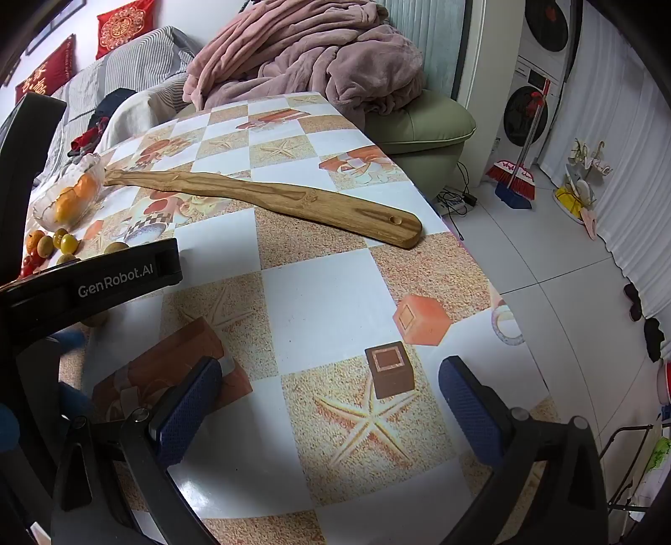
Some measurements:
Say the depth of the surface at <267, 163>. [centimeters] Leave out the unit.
22.3
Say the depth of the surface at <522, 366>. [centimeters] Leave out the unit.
10.4
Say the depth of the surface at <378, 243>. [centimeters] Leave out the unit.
15.9
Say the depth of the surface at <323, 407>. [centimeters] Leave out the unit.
10.3
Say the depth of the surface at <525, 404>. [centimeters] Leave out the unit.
9.2
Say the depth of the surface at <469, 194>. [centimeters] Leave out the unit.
112.8
